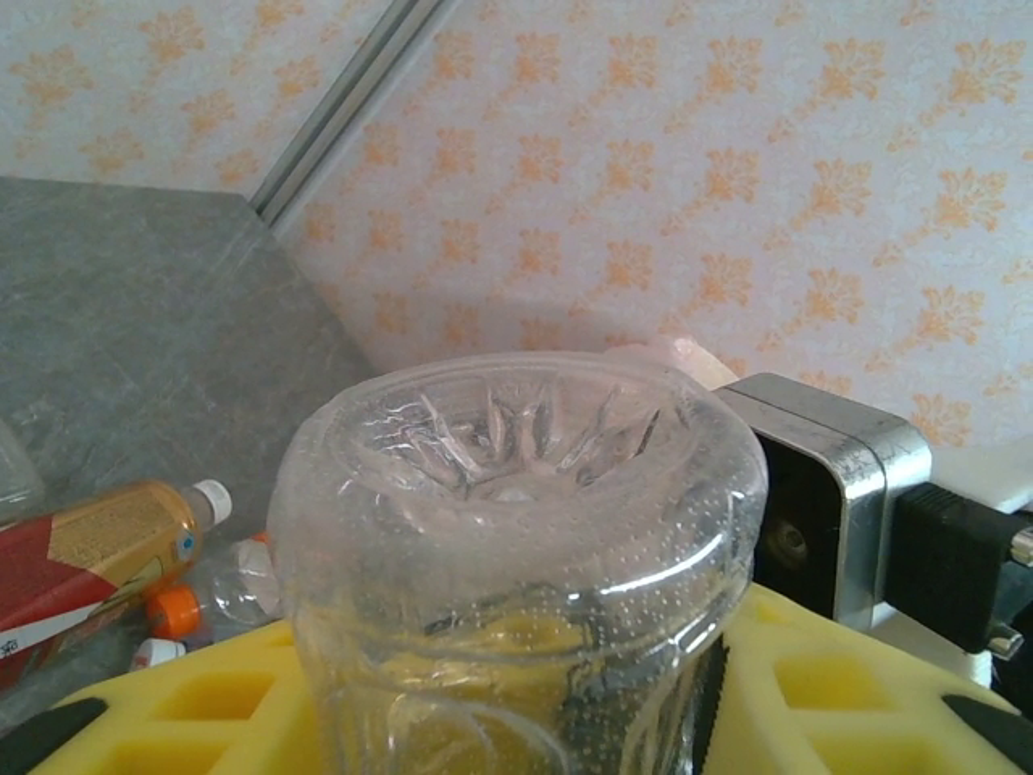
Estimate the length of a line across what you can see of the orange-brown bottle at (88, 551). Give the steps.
Physical size ≈ 6.3 cm
Opposite edges: (63, 511), (126, 610)
Size in the image = √((126 − 63)² + (610 − 511)²) = 117 px
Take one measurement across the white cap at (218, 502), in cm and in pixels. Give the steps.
Physical size ≈ 2.9 cm
Opposite edges: (205, 479), (226, 517)
Size in the image = √((226 − 205)² + (517 − 479)²) = 43 px
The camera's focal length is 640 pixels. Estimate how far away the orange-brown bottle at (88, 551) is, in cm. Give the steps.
Distance from the camera = focal length × physical size ÷ size in the image = 640 × 6.3 ÷ 117 = 34.5 cm
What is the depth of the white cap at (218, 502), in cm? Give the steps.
Distance from the camera = focal length × physical size ÷ size in the image = 640 × 2.9 ÷ 43 = 43.2 cm
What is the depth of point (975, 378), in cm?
53.5
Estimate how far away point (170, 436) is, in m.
0.474
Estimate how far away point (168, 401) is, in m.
0.492
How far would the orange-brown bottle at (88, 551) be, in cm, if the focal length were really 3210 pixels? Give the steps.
Distance from the camera = focal length × physical size ÷ size in the image = 3210 × 6.3 ÷ 117 = 172.8 cm
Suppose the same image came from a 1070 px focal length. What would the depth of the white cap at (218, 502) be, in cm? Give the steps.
Distance from the camera = focal length × physical size ÷ size in the image = 1070 × 2.9 ÷ 43 = 72.2 cm
